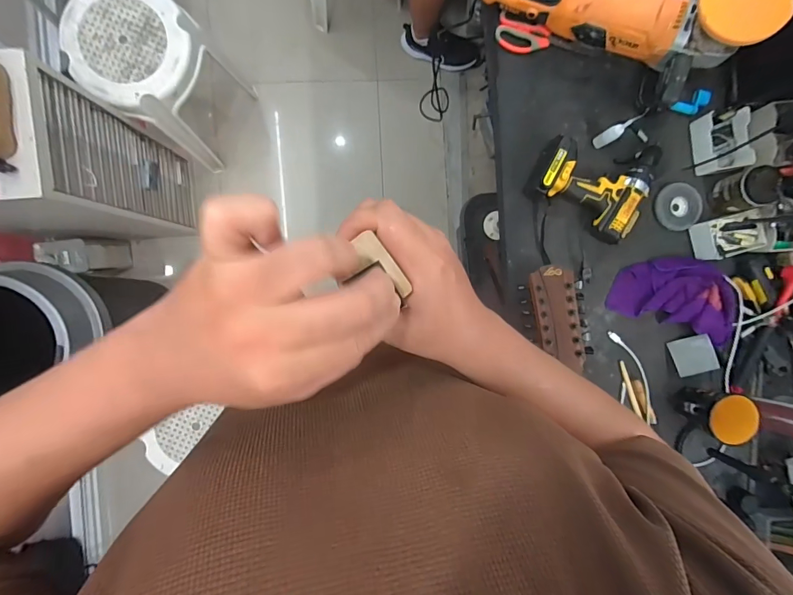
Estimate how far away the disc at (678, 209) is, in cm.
76.3
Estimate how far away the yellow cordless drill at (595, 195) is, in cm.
72.6
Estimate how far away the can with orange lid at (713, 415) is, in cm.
72.4
